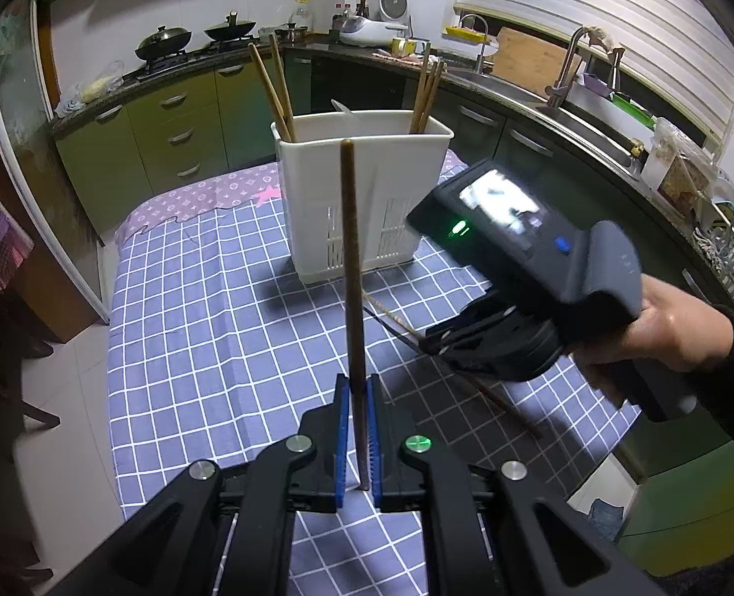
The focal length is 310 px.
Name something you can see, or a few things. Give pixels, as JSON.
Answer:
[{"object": "dark brown chopstick", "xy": [351, 281]}]

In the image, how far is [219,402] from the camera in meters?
0.231

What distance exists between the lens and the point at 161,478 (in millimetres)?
180

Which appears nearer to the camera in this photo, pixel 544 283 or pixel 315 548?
pixel 544 283

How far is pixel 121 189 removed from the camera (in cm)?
117.0

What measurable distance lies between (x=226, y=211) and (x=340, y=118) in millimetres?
228

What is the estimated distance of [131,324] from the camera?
0.263 meters

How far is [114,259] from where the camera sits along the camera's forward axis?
1.227 m

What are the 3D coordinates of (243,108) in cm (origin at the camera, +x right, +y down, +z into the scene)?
(-66.4, -105.3, 136.4)

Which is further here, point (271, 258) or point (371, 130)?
point (271, 258)

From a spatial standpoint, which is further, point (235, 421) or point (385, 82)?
point (385, 82)

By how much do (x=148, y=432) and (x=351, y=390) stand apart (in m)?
0.218

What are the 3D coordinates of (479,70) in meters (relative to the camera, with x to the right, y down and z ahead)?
(0.497, -0.989, 1.007)

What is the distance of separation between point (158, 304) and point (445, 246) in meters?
0.302

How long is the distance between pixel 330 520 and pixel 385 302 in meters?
0.209

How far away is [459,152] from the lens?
0.911 metres

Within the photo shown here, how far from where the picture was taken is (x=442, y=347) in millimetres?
220

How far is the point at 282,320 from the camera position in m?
0.288
